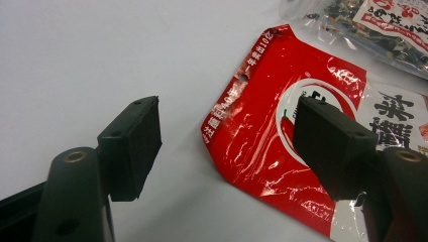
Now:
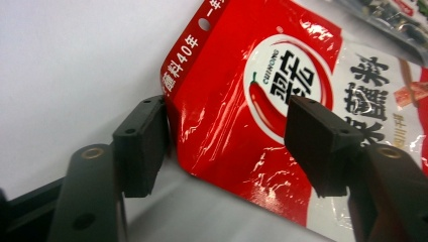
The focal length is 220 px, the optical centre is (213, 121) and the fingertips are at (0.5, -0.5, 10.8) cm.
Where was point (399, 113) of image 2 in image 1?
[424, 145]
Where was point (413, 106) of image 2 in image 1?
out of view
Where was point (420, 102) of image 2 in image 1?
out of view
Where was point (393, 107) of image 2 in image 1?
[418, 140]
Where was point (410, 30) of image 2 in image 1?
out of view
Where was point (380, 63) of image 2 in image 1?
[404, 100]
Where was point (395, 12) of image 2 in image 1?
[419, 55]
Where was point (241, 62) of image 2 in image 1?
[274, 101]
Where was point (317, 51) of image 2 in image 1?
[342, 91]
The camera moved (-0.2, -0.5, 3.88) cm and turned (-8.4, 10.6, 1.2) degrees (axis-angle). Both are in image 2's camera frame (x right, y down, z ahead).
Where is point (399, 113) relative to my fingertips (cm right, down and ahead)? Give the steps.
Match in image 1: (424, 145)
Lens distortion: small
With the camera's turn undone = (424, 145) rotated by (8.4, -10.6, -1.2) degrees = (357, 108)
Shift in x = 357 - 399 = -42 px
Pixels from centre = 357 - 213 = 144 px
Depth = (focal length * move right - pixels from centre * move ahead) / shift = (220 * (-0.2) - 144 * 3.88) / (-42) = (-44 - 558.72) / (-42) = -602.72 / (-42) = 14.4 cm
Right of the camera = (x - centre x) * depth / focal length = (399 - 213) * 14.4 / 220 = 12.2 cm
Down from the camera = (y - centre y) * depth / focal length = (113 - 121) * 14.4 / 220 = -0.5 cm
Offset = (right, down, depth) - fingertips = (12.2, -0.5, 14.4) - (0.5, -0.5, 10.8) = (11.7, 0.0, 3.6) cm
Between the fingers? no
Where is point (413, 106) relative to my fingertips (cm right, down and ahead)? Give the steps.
Match in image 1: out of view, so can't triangulate
Depth ≈ 14.6 cm
Right of the camera = (x - centre x) * depth / focal length = (413 - 213) * 14.6 / 220 = 13.3 cm
Down from the camera = (y - centre y) * depth / focal length = (106 - 121) * 14.6 / 220 = -1.0 cm
Offset = (right, down, depth) - fingertips = (13.3, -1.0, 14.6) - (0.5, -0.5, 10.8) = (12.8, -0.5, 3.8) cm
Between the fingers? no
